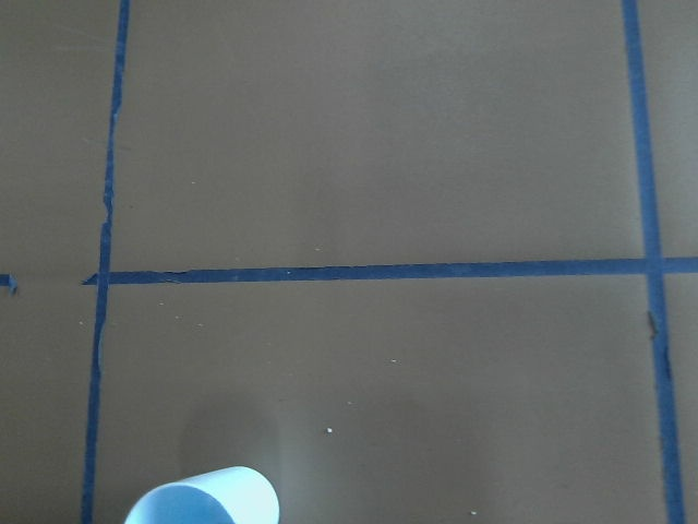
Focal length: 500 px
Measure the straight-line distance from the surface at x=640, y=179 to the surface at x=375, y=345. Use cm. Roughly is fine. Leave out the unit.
21
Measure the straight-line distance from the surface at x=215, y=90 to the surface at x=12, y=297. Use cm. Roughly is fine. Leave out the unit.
24
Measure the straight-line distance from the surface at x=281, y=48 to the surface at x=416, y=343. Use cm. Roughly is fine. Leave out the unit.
25
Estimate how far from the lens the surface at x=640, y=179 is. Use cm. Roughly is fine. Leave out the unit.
34
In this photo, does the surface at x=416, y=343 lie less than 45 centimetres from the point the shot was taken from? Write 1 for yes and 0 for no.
1
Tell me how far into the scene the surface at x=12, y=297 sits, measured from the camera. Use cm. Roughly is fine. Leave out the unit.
42
